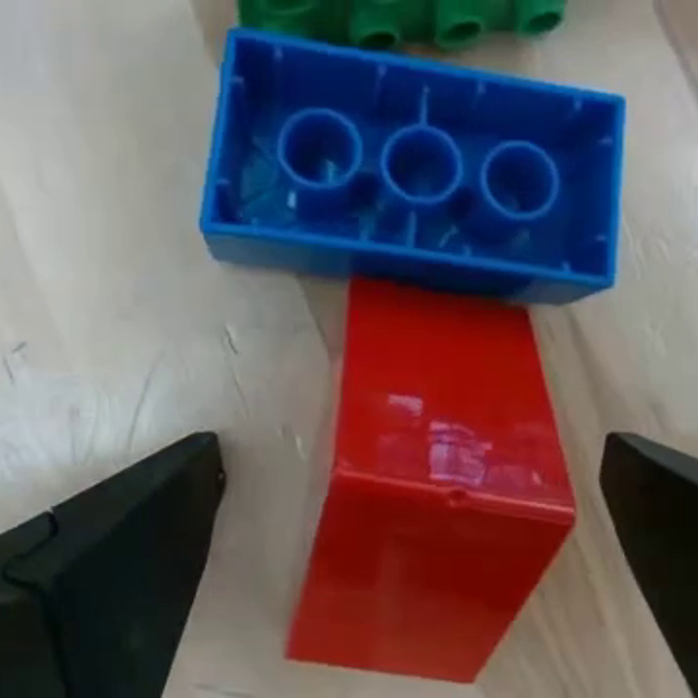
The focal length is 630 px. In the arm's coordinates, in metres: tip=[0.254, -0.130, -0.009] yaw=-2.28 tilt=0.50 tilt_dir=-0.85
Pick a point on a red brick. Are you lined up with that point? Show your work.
Red brick: at (439, 493)
Spot straight below the gripper: (420, 464)
Gap right in the image ~ -0.003 m
Gap up in the image ~ -0.003 m
Image right, in the arm's axes = (cos(yaw), sin(yaw)) = (cos(-2.28), sin(-2.28)) = (-0.651, -0.759)
Image up, in the arm's axes = (-sin(yaw), cos(yaw)) = (0.759, -0.651)
Move = gap right * image right + gap up * image up = -0.003 * (-0.651, -0.759) + (-0.003) * (0.759, -0.651) = (0.000, 0.004) m
New position = tip + move = (0.254, -0.130) + (0.000, 0.004) = (0.254, -0.126) m
Length of the move = sqrt(0.000**2 + 0.004**2) = 0.004 m
Lined up (within 0.02 m)? 0.004 < 0.02, so yes
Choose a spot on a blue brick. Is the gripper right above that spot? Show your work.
Blue brick: at (406, 185)
Spot straight below the gripper: (420, 464)
Gap right in the image ~ -0.005 m
Gap up in the image ~ 0.044 m
Image right, in the arm's axes = (cos(yaw), sin(yaw)) = (cos(-2.28), sin(-2.28)) = (-0.651, -0.759)
Image up, in the arm's axes = (-sin(yaw), cos(yaw)) = (0.759, -0.651)
Move = gap right * image right + gap up * image up = -0.005 * (-0.651, -0.759) + 0.044 * (0.759, -0.651) = (0.037, -0.025) m
New position = tip + move = (0.254, -0.130) + (0.037, -0.025) = (0.291, -0.155) m
Length of the move = sqrt(0.037**2 + (-0.025)**2) = 0.045 m
Lined up (within 0.02 m)? 0.045 >= 0.02, so no
